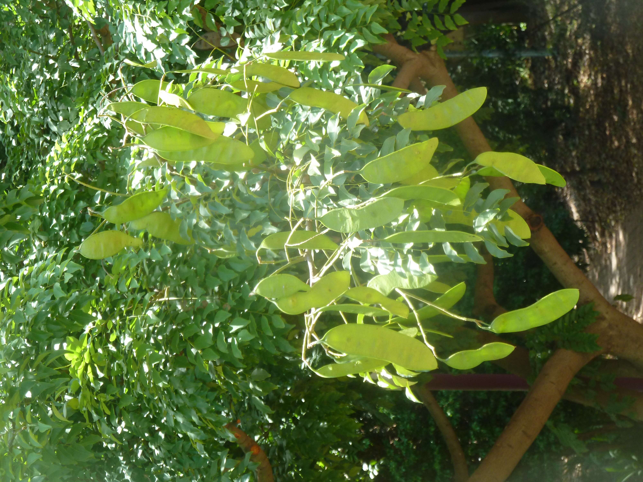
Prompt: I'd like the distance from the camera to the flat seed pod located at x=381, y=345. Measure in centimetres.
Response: 84.6

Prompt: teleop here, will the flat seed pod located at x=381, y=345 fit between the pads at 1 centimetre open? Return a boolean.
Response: False

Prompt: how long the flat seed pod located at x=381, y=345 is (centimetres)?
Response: 12.0

